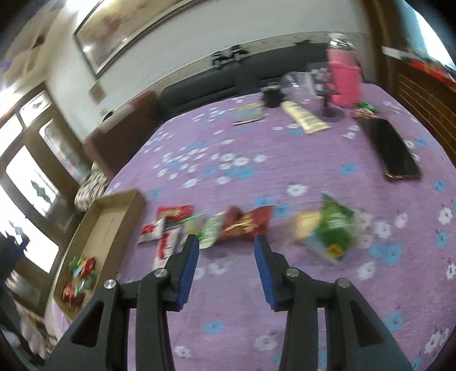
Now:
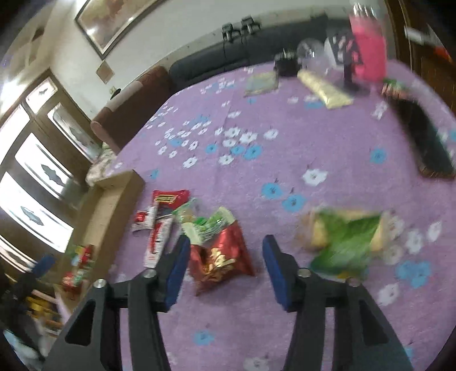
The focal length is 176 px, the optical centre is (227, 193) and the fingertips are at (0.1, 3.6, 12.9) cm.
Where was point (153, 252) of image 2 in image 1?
[162, 258]
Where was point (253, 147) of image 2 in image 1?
[246, 169]
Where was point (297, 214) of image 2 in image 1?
[284, 219]
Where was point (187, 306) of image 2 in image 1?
[197, 300]
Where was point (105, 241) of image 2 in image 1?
[110, 252]
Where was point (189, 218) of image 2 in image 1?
[194, 229]
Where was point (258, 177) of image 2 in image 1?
[251, 193]
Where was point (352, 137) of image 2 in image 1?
[328, 155]
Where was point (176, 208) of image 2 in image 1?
[181, 220]
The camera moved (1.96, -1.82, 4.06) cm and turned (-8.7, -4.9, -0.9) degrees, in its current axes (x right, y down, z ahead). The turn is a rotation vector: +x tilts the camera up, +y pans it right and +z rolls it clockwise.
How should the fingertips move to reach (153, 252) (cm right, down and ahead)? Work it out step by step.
Match in image 1: (162, 258)
Lens distortion: too large to triangulate
Estimated depth ~ 18.3 cm
Right of the camera ~ -8.6 cm
Down from the camera ~ 6.9 cm
Offset = (right, down, depth) - fingertips = (-8.6, 6.9, 18.3) - (0.1, 3.6, 12.9) = (-8.7, 3.3, 5.4) cm
Would the fingertips close on that exact spot? no
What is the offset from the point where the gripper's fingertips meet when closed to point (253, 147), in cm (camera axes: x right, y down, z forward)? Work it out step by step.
Match in image 1: (246, 169)
Lens distortion: too large to triangulate
Estimated depth ~ 22.7 cm
Right of the camera ~ 3.6 cm
Down from the camera ~ -6.0 cm
Offset = (right, down, depth) - fingertips = (3.6, -6.0, 22.7) - (0.1, 3.6, 12.9) = (3.5, -9.6, 9.8) cm
Would the fingertips close on that exact spot? no
